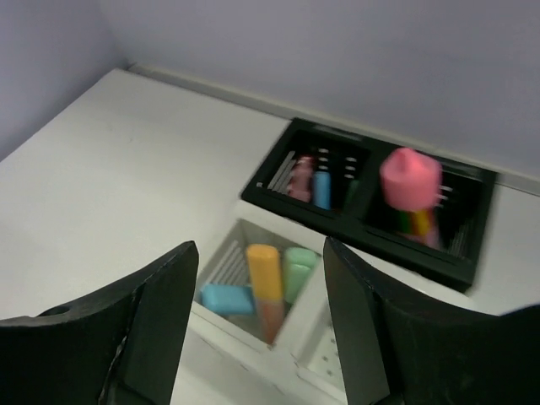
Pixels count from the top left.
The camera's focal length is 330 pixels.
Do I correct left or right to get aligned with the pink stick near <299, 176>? right
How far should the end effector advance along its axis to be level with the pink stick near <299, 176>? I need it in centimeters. 15.9 centimeters
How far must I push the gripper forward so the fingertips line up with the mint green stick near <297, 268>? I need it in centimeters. 3.8 centimeters
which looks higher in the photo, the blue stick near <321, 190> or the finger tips the blue stick near <321, 190>
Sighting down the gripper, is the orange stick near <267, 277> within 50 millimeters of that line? no
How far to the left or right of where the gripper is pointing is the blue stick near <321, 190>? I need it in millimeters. right 55 millimeters
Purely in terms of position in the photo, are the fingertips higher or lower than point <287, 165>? lower
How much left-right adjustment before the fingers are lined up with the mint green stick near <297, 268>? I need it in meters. right 0.024 meters
